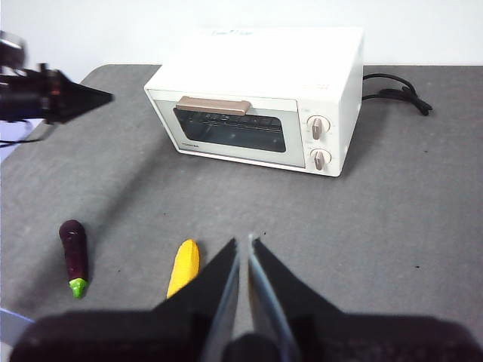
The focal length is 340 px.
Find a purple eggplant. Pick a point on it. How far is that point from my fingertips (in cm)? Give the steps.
Where the fingertips would meet: at (247, 245), depth ≈ 13.4 cm
Purple eggplant: at (74, 256), depth ≈ 62.9 cm
Ahead = object depth - fingertip depth = 62.9 - 13.4 = 49.5 cm
Right of the fingertips ≈ -31.9 cm
Down from the fingertips ≈ 11.6 cm
Distance = √(ahead² + right² + down²) = √(49.5² + (-31.9)² + 11.6²) = 60.0 cm
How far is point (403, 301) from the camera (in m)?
0.50
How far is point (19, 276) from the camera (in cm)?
66.3
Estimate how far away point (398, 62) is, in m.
0.85
